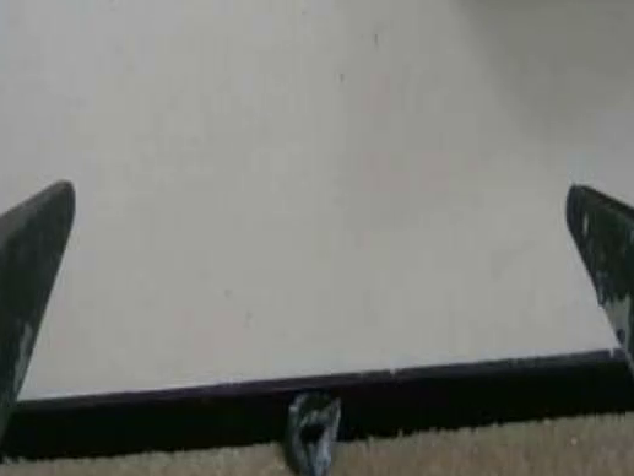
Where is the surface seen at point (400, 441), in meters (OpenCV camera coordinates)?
(0.077, 0.143, 0.578)

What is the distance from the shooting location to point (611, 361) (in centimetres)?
57.3

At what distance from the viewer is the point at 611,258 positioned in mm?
114

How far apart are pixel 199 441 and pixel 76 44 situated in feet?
0.981

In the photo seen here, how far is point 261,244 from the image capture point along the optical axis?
49.4 cm

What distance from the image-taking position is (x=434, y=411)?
0.578 metres

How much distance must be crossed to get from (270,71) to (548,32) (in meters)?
0.201

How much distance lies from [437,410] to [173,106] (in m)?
0.324

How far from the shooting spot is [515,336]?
21.96 inches

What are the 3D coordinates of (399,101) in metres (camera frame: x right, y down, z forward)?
(0.061, -0.077, 0.452)

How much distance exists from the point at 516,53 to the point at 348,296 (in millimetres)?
198

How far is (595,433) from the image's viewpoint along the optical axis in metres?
0.579

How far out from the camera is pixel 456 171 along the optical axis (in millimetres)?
482

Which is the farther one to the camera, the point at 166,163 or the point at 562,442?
the point at 562,442

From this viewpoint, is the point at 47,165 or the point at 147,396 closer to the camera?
the point at 47,165

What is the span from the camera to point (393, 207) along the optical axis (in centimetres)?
49.0

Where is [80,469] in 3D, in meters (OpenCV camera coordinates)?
(-0.225, 0.164, 0.559)

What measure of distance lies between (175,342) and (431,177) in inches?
9.64

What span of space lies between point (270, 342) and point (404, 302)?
12.1 centimetres

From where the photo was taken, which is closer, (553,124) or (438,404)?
(553,124)

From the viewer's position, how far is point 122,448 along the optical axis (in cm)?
56.6
